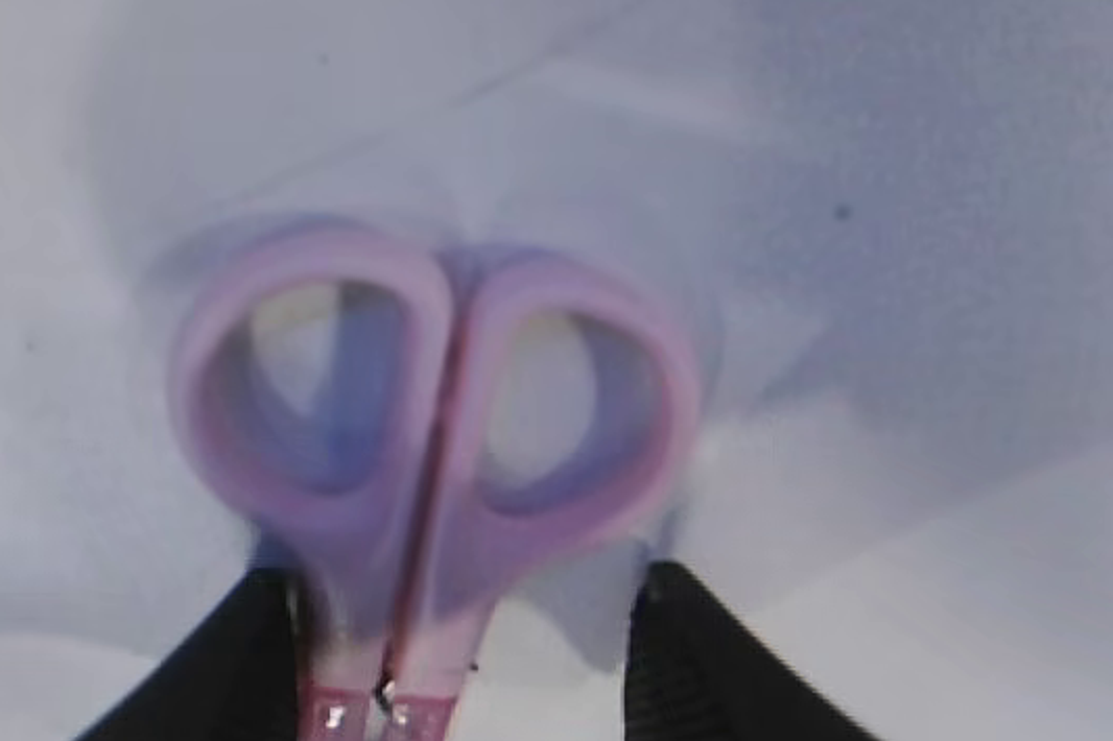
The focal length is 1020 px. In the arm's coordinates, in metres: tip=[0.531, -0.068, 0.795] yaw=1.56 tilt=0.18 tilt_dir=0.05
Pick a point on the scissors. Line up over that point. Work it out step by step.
Scissors: pixel (431, 443)
Spot straight below the gripper: (456, 594)
Offset right in the image ~ -0.003 m
Offset up in the image ~ 0.025 m
Image right, in the arm's axes = (cos(yaw), sin(yaw)) = (cos(1.56), sin(1.56)) = (0.011, 1.000)
Image up, in the arm's axes = (-sin(yaw), cos(yaw)) = (-1.000, 0.011)
Move = offset right * image right + offset up * image up = -0.003 * (0.011, 1.000) + 0.025 * (-1.000, 0.011) = (-0.025, -0.003) m
Goal = tip + move = (0.531, -0.068) + (-0.025, -0.003) = (0.506, -0.071) m
Length of the move = sqrt((-0.025)**2 + (-0.003)**2) = 0.025 m
Lined up before moving (within 0.02 m)? 0.025 >= 0.02, so no
